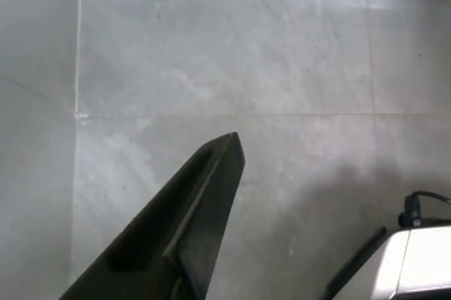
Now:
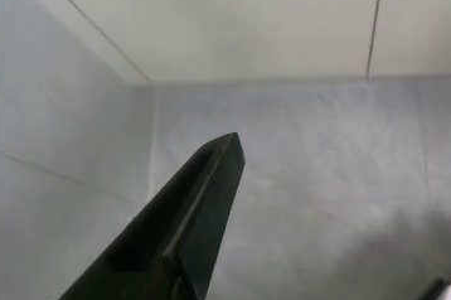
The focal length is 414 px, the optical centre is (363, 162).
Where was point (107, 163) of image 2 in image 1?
[22, 53]
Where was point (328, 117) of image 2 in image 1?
[273, 27]
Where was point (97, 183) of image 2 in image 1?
[11, 74]
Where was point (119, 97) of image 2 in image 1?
out of view
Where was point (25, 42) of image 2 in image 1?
out of view
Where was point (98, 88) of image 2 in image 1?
out of view
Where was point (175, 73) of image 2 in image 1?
out of view
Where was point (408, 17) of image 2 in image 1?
out of view
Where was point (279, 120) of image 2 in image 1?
[220, 26]
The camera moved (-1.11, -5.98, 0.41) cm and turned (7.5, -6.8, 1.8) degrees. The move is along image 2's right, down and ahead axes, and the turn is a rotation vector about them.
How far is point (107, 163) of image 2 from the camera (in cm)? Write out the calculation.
Same point in image 1: (22, 53)
Lens distortion: small
Corrected for the turn = (22, 53) rotated by (-7.5, 6.8, -1.8) degrees = (102, 125)
Disparity in y = 125 - 163 = -38 px
Pixels from centre = 125 - 162 = -37 px
Depth = (focal length * move down - pixels from centre * move ahead) / disparity = (414 * (-5.98) - (-37) * 0.41) / (-38) = (-2475.72 - (-15.17)) / (-38) = -2460.55 / (-38) = 64.8 cm
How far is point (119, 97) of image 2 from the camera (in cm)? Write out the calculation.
Same point in image 1: out of view, so can't triangulate
Estimated depth ≈ 67.5 cm
